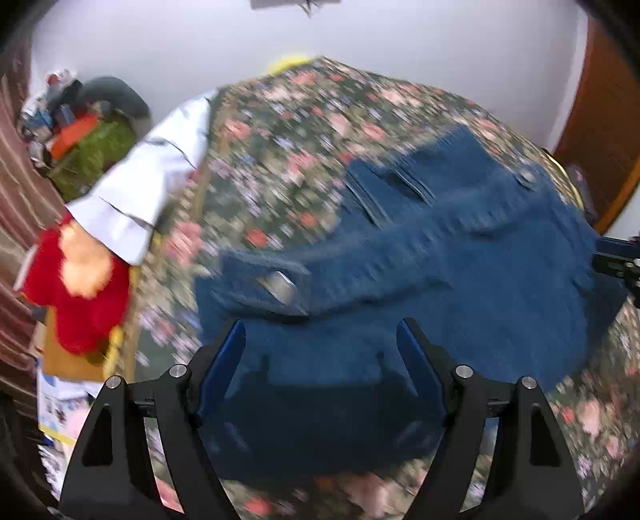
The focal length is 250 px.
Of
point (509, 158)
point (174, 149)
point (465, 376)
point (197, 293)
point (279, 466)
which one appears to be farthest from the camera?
point (174, 149)

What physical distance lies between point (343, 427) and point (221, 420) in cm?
9.3

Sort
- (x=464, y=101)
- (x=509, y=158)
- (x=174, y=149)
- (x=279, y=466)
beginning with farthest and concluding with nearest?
(x=464, y=101) → (x=174, y=149) → (x=509, y=158) → (x=279, y=466)

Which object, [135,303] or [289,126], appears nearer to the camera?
[135,303]

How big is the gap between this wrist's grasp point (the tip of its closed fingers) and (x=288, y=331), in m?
0.07

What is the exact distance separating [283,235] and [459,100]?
55.2 centimetres

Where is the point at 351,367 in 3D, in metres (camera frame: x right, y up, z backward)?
(0.024, -0.086, -0.178)

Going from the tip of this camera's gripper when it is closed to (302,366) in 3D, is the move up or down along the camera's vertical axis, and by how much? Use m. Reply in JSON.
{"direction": "down", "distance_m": 0.050}

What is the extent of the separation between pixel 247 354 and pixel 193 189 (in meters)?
0.27

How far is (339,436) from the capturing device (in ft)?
0.47

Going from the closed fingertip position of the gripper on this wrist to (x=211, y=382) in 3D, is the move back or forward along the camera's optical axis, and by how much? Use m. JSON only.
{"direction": "back", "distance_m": 0.062}

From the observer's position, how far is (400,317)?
19.5 centimetres

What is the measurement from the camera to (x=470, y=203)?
20.6 centimetres

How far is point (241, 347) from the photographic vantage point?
0.10 metres

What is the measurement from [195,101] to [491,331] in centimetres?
70.4

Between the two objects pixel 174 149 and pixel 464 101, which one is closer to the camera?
pixel 174 149

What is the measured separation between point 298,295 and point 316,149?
0.29m

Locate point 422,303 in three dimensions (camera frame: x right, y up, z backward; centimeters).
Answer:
(8.6, -3.9, -19.3)

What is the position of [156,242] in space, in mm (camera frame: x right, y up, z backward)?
(-214, 20, -270)

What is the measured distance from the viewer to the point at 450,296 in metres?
0.19

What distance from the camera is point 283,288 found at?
0.17 metres

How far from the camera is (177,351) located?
186 mm

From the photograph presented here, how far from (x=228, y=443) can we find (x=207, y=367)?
0.404 ft

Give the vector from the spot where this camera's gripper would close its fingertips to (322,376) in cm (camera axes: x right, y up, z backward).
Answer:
(0.2, -5.7, -4.4)

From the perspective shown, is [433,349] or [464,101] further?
[464,101]

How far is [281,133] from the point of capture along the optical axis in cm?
37.4

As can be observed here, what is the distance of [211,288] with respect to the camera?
0.20 m
